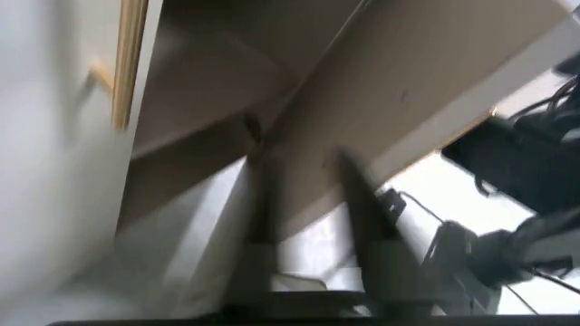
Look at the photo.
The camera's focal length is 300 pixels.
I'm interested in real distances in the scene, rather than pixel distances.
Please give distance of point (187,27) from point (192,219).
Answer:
46 cm
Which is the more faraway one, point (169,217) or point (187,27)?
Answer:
point (169,217)
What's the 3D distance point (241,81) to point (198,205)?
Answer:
42 cm
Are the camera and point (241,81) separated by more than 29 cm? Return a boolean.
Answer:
true
